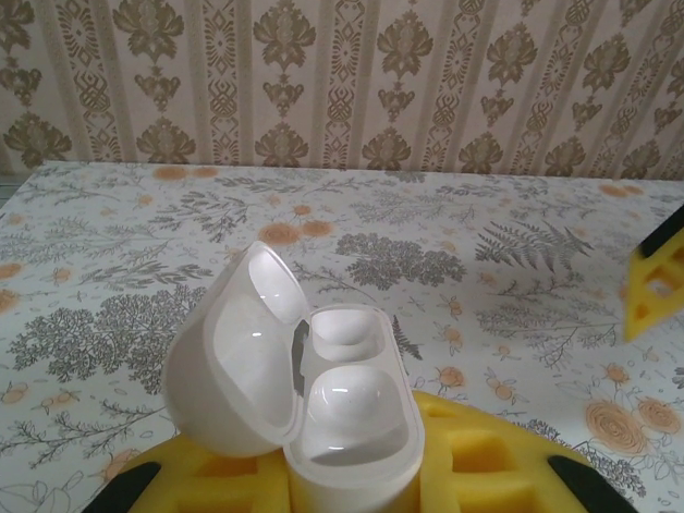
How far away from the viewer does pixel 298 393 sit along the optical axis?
0.231ft

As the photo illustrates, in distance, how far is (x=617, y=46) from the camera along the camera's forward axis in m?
0.546

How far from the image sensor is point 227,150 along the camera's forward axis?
54.4cm

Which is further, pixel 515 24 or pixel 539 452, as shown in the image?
pixel 515 24

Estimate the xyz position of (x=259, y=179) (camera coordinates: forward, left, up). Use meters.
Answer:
(0.529, 0.102, 0.096)

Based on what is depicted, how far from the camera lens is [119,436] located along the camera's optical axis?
0.255m

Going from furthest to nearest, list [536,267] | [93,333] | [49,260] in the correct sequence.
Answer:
[536,267] > [49,260] > [93,333]

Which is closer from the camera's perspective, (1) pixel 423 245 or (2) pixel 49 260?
(2) pixel 49 260

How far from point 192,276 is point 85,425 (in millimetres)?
147

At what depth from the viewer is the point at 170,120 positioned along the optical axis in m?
0.510

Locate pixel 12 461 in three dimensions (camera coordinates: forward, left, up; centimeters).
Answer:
(23.8, 18.5, -11.5)

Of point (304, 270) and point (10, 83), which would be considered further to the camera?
point (10, 83)

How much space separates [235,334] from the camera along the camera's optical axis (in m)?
0.065

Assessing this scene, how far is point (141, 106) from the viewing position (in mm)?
494

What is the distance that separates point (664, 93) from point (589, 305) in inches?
16.21

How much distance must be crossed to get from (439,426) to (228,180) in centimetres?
49.1

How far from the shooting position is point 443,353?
334 millimetres

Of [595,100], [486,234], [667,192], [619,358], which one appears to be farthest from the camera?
[667,192]

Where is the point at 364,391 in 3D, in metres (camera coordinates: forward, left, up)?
(0.074, -0.004, -0.024)

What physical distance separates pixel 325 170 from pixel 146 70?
23.7 centimetres

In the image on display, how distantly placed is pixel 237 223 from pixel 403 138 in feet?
0.861

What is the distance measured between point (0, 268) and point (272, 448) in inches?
16.04

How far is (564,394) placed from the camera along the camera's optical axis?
314mm
